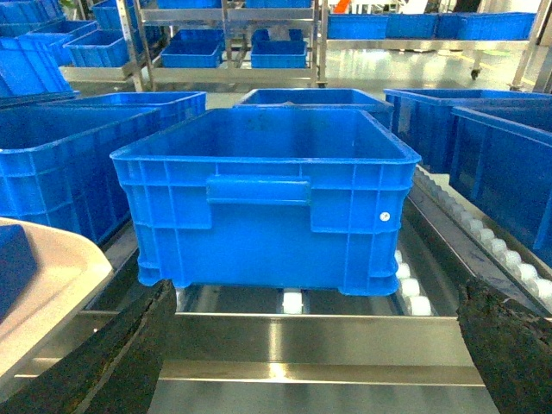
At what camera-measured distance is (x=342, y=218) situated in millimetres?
361

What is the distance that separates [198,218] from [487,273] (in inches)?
13.64

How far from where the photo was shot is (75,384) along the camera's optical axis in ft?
0.21

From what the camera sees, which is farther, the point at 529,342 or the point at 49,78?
the point at 49,78

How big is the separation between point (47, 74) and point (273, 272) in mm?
1090

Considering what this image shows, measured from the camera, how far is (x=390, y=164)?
33.1cm

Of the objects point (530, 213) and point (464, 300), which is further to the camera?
point (530, 213)

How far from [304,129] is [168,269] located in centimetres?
45.3

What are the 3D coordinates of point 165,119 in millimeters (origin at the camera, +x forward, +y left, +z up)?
(789, 263, 213)

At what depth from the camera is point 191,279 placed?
1.339ft

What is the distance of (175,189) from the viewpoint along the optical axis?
0.36 metres

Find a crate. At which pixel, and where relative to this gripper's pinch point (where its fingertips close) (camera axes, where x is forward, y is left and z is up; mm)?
[266, 198], offset (239, 22, 37)

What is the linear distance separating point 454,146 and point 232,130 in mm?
490

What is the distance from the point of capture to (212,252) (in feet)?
1.28

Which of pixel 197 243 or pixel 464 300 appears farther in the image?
pixel 197 243

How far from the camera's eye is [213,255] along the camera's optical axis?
0.39 metres

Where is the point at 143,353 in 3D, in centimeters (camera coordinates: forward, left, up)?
(8.1, 3.2, -3.3)

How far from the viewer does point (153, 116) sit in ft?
2.40
